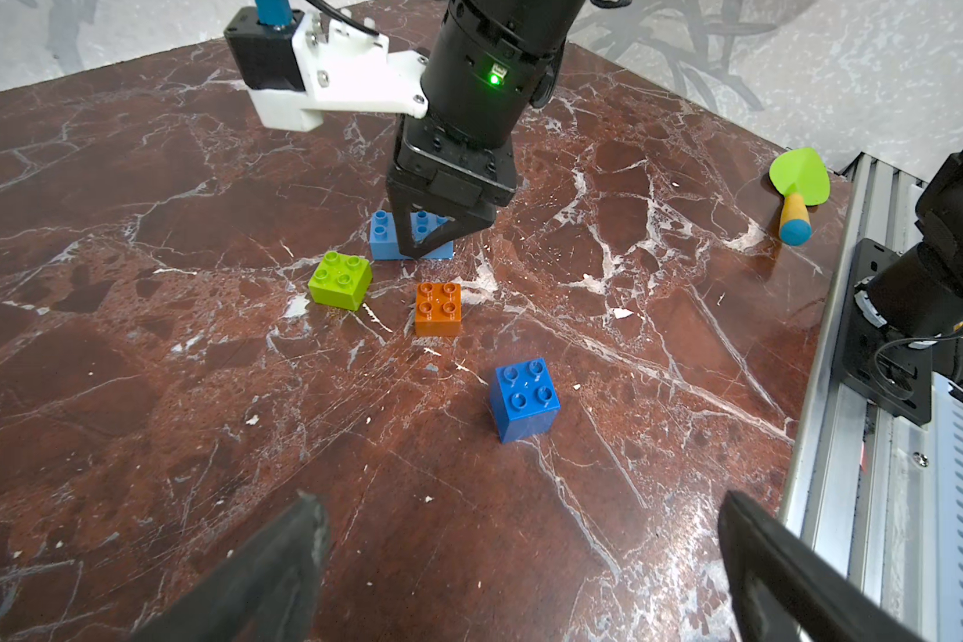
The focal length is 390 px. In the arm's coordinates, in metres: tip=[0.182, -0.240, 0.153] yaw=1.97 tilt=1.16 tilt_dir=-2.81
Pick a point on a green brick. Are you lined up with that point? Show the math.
Green brick: pixel (344, 275)
Spot straight below the gripper: (479, 578)
Gap right in the picture ≈ -0.109 m
Gap up in the picture ≈ 0.161 m
Picture right, in the arm's axes = (cos(yaw), sin(yaw)) = (cos(1.97), sin(1.97)) = (-0.389, 0.921)
Picture up, in the arm's axes = (-sin(yaw), cos(yaw)) = (-0.921, -0.389)
Move = gap right × picture right + gap up × picture up = -0.109 × (-0.389, 0.921) + 0.161 × (-0.921, -0.389) = (-0.106, -0.163) m
New position = tip + move = (0.182, -0.240) + (-0.106, -0.163) = (0.076, -0.403) m
Distance to move = √((-0.106)² + (-0.163)²) = 0.194 m
Lined up (within 0.02 m)? 0.194 ≥ 0.02, so no
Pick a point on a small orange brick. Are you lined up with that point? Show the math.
Small orange brick: pixel (440, 297)
Spot straight below the gripper: (479, 578)
Gap right in the picture ≈ -0.041 m
Gap up in the picture ≈ 0.155 m
Picture right, in the arm's axes = (cos(yaw), sin(yaw)) = (cos(1.97), sin(1.97)) = (-0.389, 0.921)
Picture up, in the arm's axes = (-sin(yaw), cos(yaw)) = (-0.921, -0.389)
Move = gap right × picture right + gap up × picture up = -0.041 × (-0.389, 0.921) + 0.155 × (-0.921, -0.389) = (-0.127, -0.098) m
New position = tip + move = (0.182, -0.240) + (-0.127, -0.098) = (0.055, -0.338) m
Distance to move = √((-0.127)² + (-0.098)²) = 0.160 m
Lined up (within 0.02 m)? 0.160 ≥ 0.02, so no
